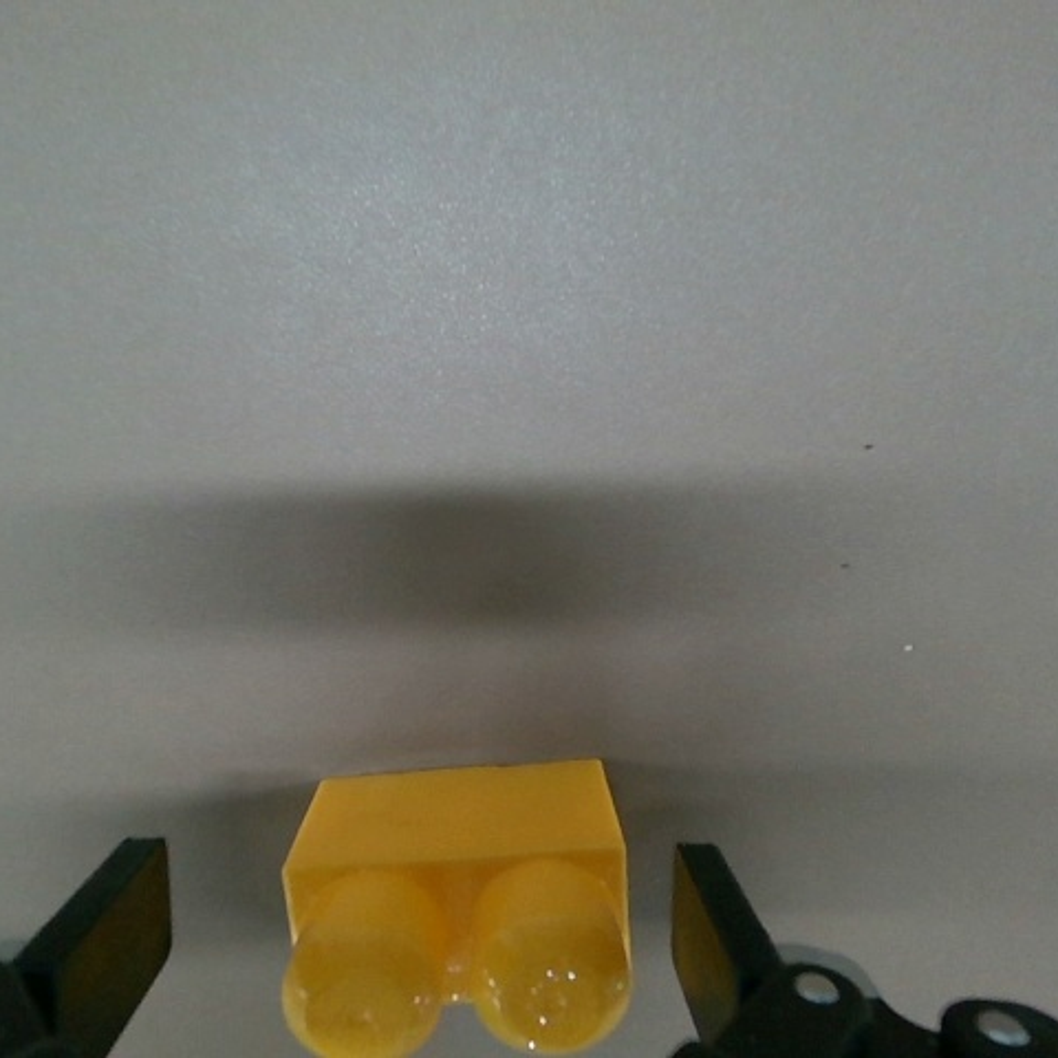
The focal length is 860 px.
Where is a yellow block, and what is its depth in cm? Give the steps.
Position in the image: (459, 882)
Edge pixels: (289, 914), (624, 905)
Size in pixels = √((624 − 289)² + (914 − 905)²) = 335 px
Physical size ≈ 6.0 cm
Distance = focal length × physical size / size in pixels = 860 × 6.0 / 335 = 15.4 cm
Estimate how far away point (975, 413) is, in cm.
17.4
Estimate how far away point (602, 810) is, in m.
0.167
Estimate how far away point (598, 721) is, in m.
0.184
